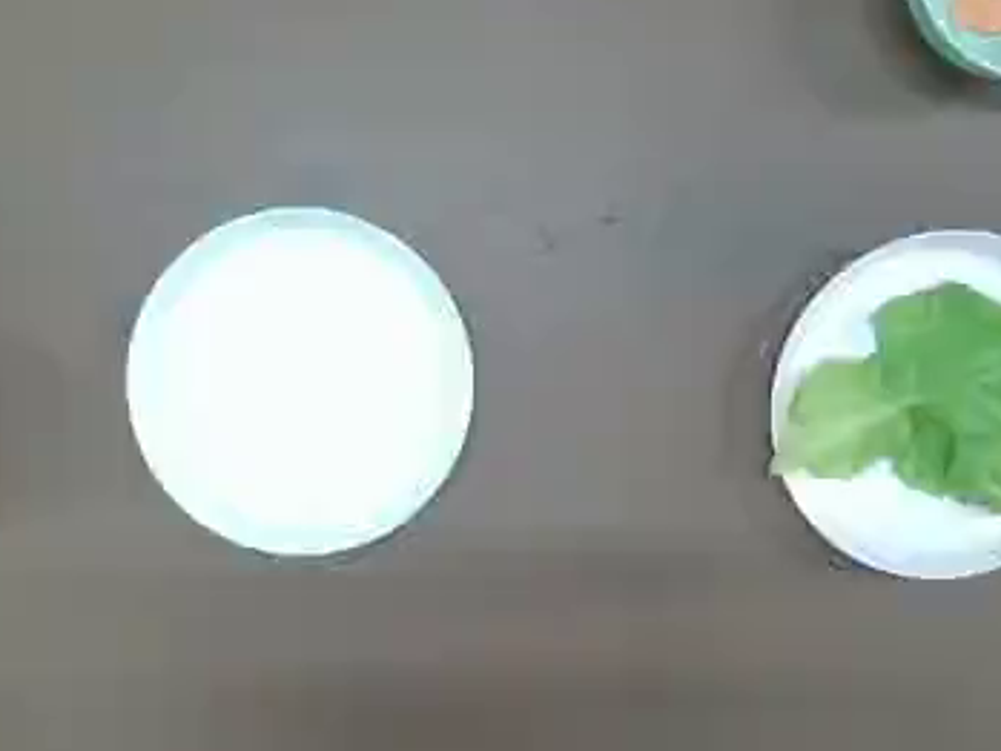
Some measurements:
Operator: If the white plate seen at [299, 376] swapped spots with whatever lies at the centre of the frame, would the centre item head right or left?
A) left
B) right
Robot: A
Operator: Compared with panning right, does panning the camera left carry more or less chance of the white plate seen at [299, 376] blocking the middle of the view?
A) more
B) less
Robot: A
